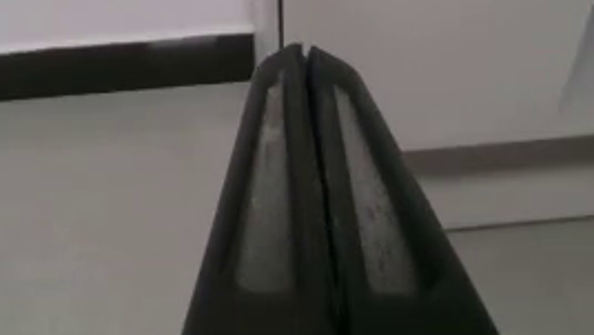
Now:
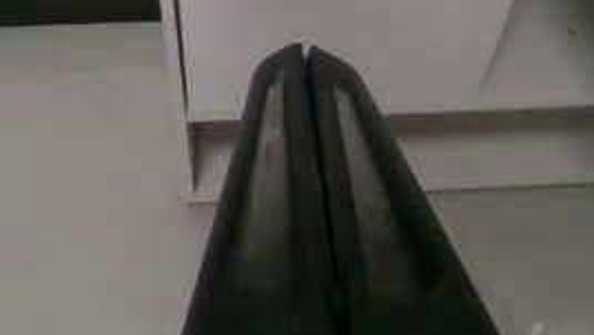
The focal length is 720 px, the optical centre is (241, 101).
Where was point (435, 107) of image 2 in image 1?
[517, 137]
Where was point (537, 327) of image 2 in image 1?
out of view
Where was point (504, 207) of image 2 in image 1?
[583, 236]
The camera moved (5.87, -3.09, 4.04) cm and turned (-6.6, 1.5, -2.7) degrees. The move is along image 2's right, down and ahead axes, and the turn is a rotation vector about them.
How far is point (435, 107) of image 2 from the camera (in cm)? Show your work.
Match in image 1: (517, 137)
Lens distortion: small
With the camera's turn undone = (517, 137) rotated by (6.6, -1.5, 2.7) degrees = (496, 66)
Parallax in x = 496 - 435 = 61 px
Pixels from centre = 496 - 241 = 255 px
Depth = (focal length * move right - pixels from centre * move ahead) / parallax = (720 * 5.87 - 255 * 4.04) / 61 = (4226.4 - 1030.2) / 61 = 3196.2 / 61 = 52.4 cm
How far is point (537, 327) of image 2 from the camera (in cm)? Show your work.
Match in image 1: out of view, so can't triangulate
Depth by eye ~ 55.7 cm
